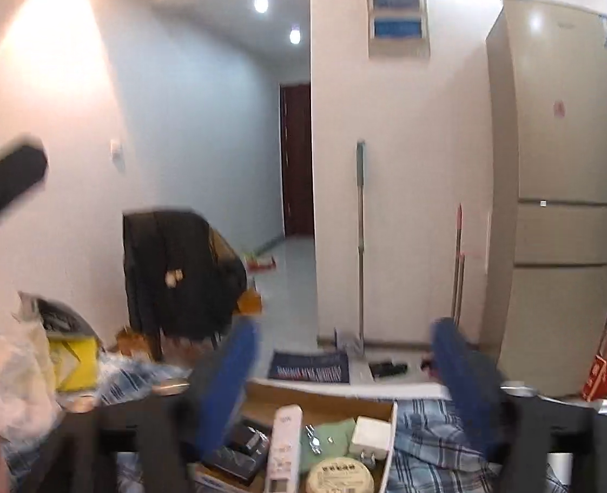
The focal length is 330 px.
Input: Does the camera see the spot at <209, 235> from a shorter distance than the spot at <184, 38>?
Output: Yes.
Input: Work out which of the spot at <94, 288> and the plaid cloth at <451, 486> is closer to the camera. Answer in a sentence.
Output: The closer one is the plaid cloth at <451, 486>.
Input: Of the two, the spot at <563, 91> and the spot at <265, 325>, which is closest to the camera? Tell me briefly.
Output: The spot at <563, 91>, by the look of it.
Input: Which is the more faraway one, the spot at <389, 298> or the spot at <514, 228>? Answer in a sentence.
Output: The farther one is the spot at <389, 298>.
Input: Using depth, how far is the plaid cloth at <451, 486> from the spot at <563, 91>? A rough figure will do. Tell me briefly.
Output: Somewhere around 1.3 m.
